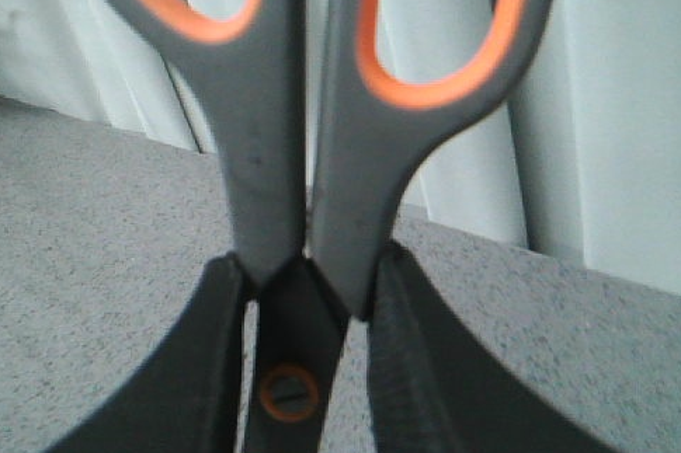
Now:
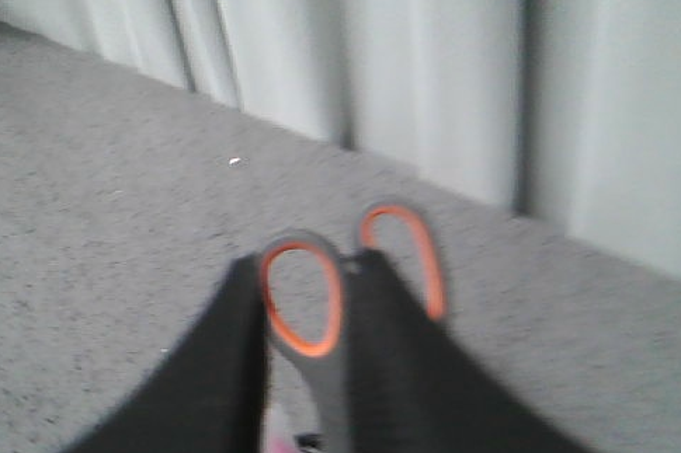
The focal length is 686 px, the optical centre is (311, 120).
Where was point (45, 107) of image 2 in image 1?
[58, 180]
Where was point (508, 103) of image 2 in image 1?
[505, 137]
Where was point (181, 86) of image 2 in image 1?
[188, 147]
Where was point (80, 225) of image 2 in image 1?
[97, 297]
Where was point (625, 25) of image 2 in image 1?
[606, 54]
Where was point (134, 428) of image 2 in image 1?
on the gripper
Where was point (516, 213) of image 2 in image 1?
[527, 247]
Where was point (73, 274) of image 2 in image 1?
[93, 348]
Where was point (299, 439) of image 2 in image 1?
moved
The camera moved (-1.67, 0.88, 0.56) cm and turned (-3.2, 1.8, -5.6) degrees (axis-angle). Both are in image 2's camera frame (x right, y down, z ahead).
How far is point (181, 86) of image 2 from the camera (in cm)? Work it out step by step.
In image 1: (188, 147)
Lens distortion: small
Corrected for the turn = (188, 147) rotated by (3.2, -1.8, 5.6) degrees = (165, 96)
Shift in x = 165 - 181 = -16 px
Pixels from centre = 165 - 311 = -146 px
Depth = (focal length * move right - pixels from centre * move ahead) / shift = (686 * (-1.67) - (-146) * 0.56) / (-16) = (-1145.62 - (-81.76)) / (-16) = -1063.86 / (-16) = 66.5 cm
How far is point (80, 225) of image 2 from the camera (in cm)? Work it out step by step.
In image 1: (97, 297)
Lens distortion: small
Corrected for the turn = (97, 297) rotated by (3.2, -1.8, 5.6) degrees = (61, 236)
Shift in x = 61 - 80 = -19 px
Pixels from centre = 61 - 311 = -250 px
Depth = (focal length * move right - pixels from centre * move ahead) / shift = (686 * (-1.67) - (-250) * 0.56) / (-19) = (-1145.62 - (-140)) / (-19) = -1005.62 / (-19) = 52.9 cm
